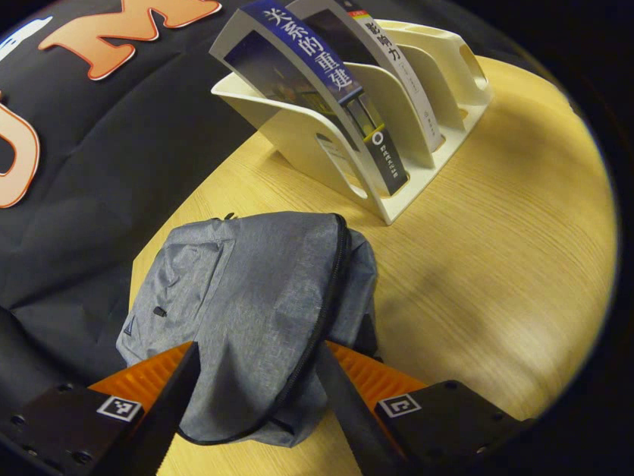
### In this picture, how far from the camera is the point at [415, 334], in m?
Approximately 0.177 m.

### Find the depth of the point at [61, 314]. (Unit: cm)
38.4 cm.

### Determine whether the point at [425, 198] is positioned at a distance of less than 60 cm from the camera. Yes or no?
yes

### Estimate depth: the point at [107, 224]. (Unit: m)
Close to 0.438 m.

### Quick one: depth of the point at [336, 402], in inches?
The depth is 3.8 in.

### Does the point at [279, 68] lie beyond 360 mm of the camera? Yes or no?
no

